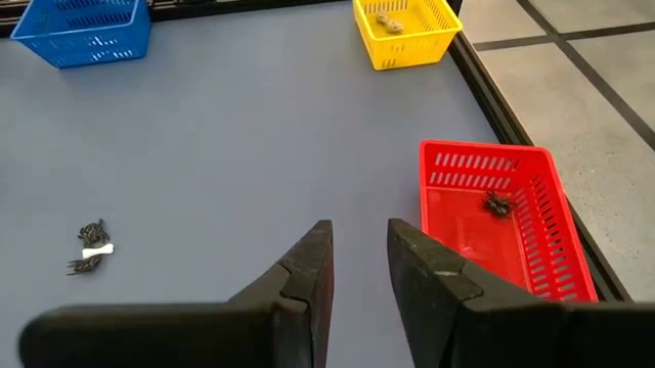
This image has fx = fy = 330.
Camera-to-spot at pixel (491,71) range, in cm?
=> 162.1 cm
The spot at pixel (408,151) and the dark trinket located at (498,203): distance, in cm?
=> 10.5 cm
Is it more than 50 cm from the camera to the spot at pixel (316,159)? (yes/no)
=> no
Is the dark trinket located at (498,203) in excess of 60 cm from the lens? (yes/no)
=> no
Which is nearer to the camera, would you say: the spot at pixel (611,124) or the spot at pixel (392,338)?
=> the spot at pixel (392,338)
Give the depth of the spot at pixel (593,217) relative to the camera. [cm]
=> 116.1 cm
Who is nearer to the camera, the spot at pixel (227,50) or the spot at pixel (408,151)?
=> the spot at pixel (408,151)
